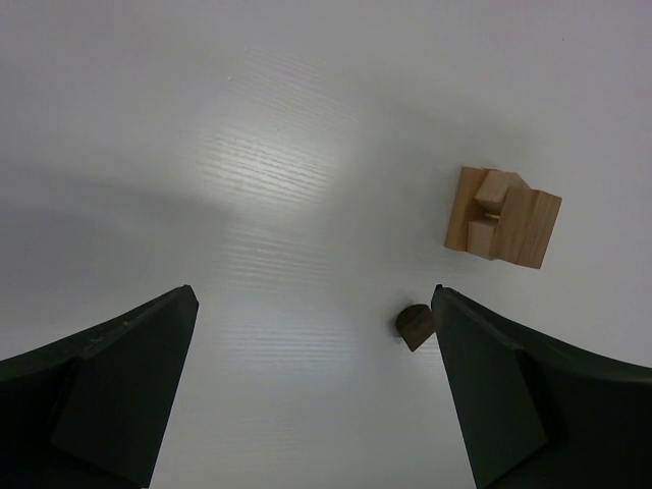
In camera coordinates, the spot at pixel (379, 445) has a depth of 38.6 cm.
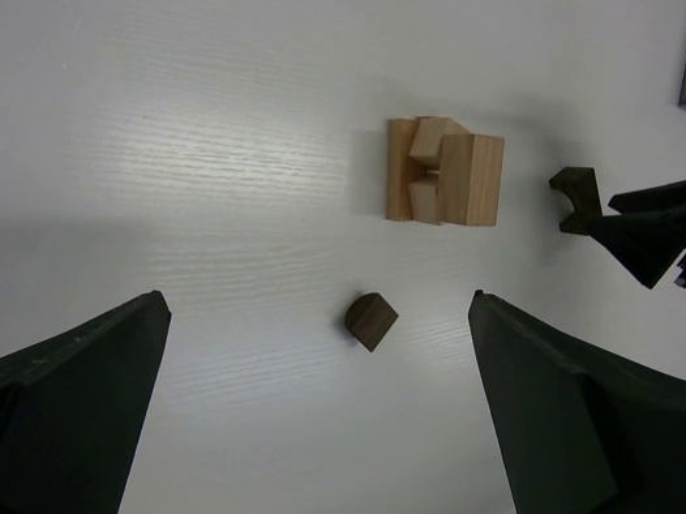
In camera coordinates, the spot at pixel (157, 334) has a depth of 14.2 cm.
